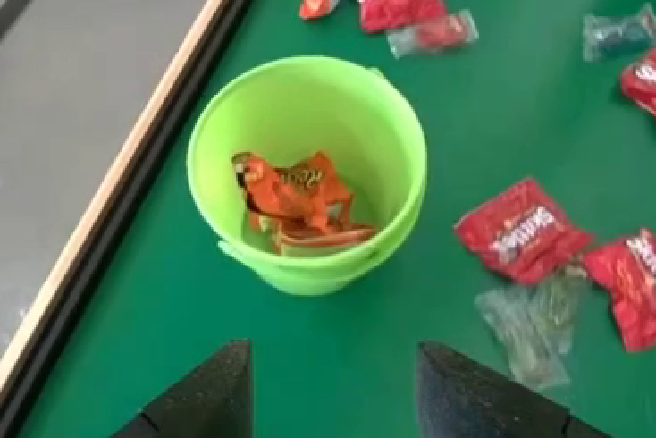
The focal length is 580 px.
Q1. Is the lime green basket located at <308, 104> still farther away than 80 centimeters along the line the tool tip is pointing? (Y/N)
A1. N

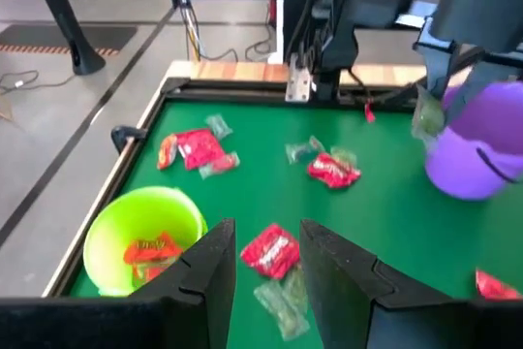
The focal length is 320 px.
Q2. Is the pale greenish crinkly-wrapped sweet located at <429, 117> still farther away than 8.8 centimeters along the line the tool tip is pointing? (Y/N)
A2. Y

